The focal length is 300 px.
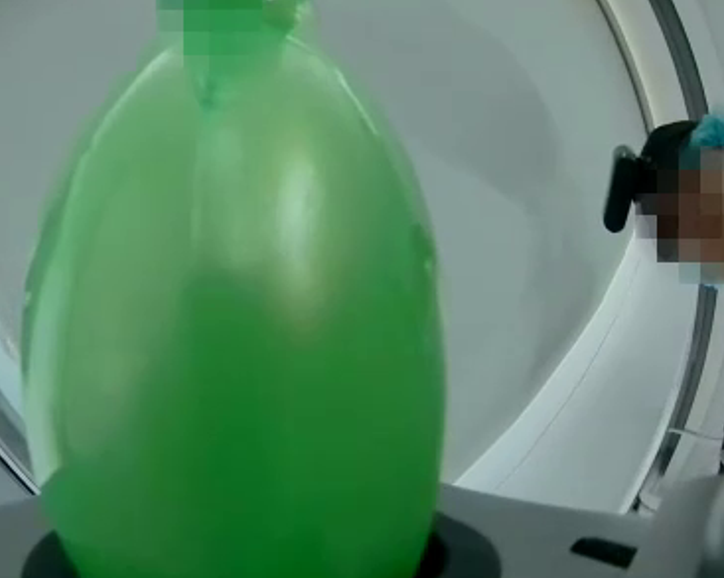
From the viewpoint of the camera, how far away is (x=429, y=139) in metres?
0.315

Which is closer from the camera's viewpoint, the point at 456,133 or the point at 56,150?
the point at 56,150

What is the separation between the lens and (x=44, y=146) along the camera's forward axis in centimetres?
13.0

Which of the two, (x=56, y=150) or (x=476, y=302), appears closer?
(x=56, y=150)

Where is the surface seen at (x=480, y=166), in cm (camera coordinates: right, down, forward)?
(14.7, -14.6, 36.4)

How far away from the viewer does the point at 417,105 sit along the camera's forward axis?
0.303m

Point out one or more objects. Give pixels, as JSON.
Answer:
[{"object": "bottle", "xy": [233, 332]}]

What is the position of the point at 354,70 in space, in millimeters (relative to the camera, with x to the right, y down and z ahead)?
(5, -207, 260)

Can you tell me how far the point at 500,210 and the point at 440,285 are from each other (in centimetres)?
14.7

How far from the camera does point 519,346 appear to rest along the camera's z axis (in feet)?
1.460

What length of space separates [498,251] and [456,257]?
82 millimetres

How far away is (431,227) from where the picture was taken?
0.319 meters

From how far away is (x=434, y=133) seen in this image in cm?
31.9

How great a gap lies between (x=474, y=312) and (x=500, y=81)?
1.045ft

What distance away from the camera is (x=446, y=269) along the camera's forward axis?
1.120 feet

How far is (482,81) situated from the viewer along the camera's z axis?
1.194 feet

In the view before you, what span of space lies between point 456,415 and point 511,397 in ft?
0.396
